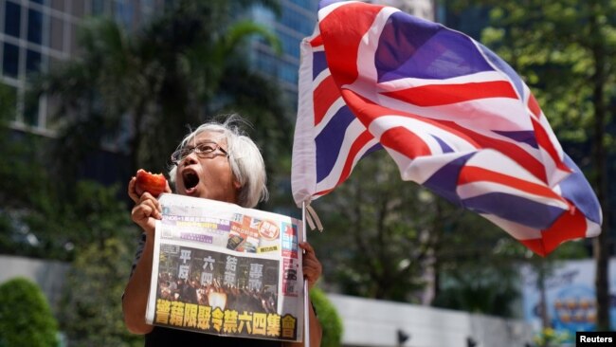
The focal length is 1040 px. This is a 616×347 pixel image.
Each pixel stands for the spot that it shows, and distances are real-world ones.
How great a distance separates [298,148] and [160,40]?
17113 mm

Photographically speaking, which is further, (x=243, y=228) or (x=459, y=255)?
(x=459, y=255)

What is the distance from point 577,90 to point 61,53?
65.3 ft

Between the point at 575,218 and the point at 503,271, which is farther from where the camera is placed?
the point at 503,271

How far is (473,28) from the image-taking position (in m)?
60.8

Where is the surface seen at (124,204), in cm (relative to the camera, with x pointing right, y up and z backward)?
(-466, -78, -2650)

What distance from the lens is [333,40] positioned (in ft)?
13.9

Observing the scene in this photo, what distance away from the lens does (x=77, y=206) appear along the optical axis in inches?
928

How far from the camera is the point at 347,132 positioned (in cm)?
443

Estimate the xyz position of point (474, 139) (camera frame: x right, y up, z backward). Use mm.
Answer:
(633, 128, -3967)

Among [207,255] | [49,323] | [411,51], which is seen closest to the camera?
[207,255]

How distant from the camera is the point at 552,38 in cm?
2275

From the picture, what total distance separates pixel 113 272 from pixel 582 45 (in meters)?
11.0

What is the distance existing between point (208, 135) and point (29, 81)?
18300 mm

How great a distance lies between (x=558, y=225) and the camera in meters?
3.68

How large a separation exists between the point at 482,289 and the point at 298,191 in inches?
1215

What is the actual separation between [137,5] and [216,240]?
36489mm

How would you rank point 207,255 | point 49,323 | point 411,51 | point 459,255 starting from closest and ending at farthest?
point 207,255
point 411,51
point 49,323
point 459,255

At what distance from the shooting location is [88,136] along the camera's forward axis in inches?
826

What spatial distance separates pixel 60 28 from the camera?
120 feet

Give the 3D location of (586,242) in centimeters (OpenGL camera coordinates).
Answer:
(1508, -373, -5656)

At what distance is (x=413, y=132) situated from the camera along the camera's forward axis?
3.77 m

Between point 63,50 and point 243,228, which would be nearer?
point 243,228
